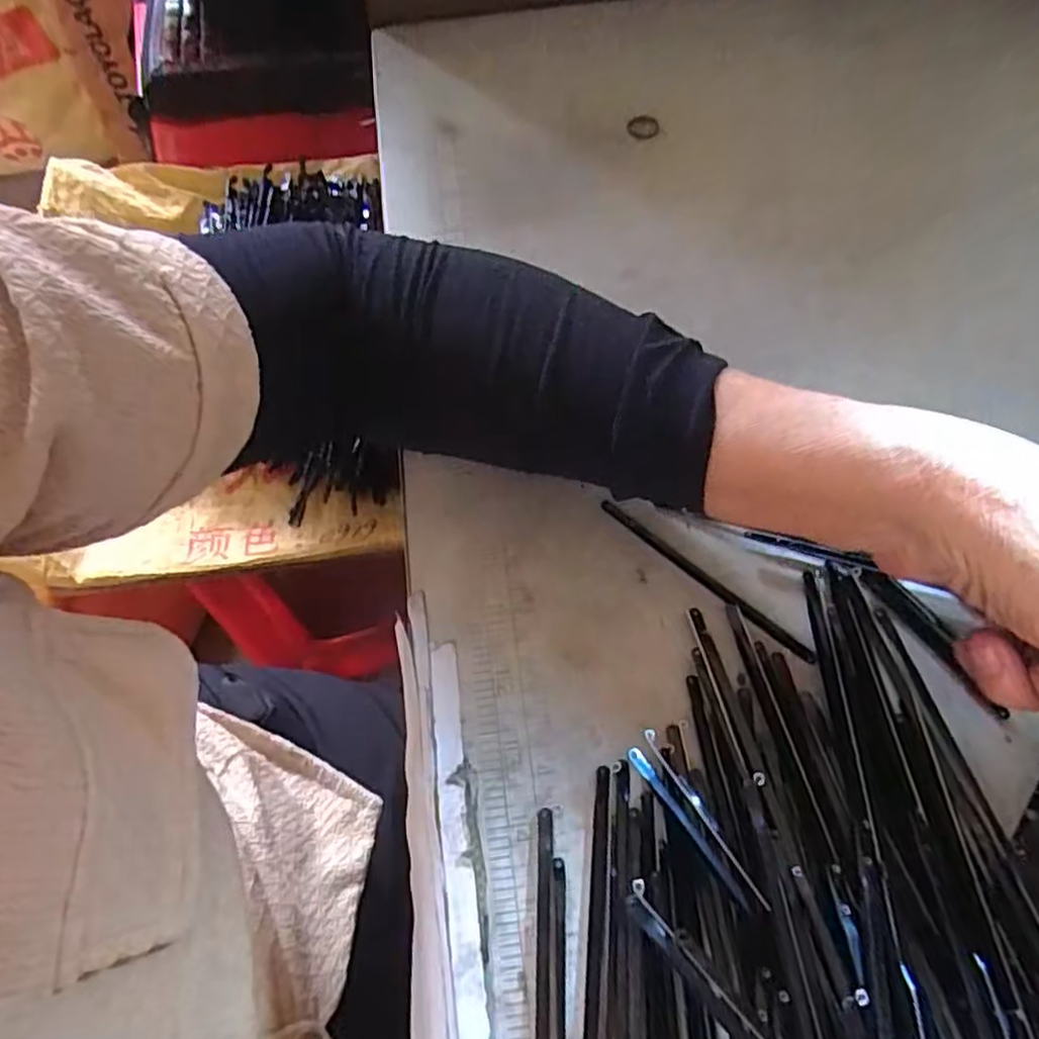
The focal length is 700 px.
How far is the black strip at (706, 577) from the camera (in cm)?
27.8
